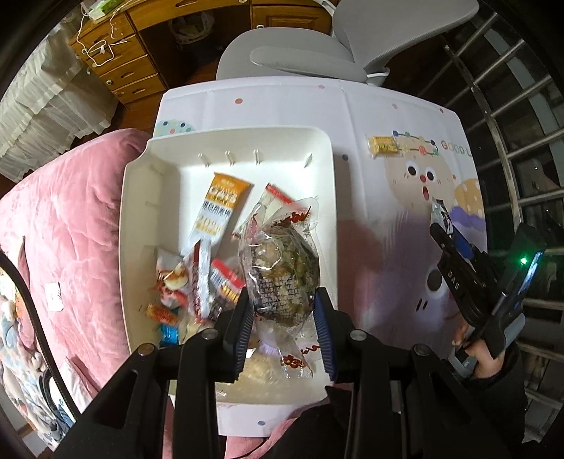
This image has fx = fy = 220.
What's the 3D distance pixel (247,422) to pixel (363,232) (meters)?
0.38

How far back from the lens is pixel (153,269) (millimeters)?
268

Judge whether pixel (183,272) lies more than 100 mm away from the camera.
Yes.

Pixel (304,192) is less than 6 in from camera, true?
No.

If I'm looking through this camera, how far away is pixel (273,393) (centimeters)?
22

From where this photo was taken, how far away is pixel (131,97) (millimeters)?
830

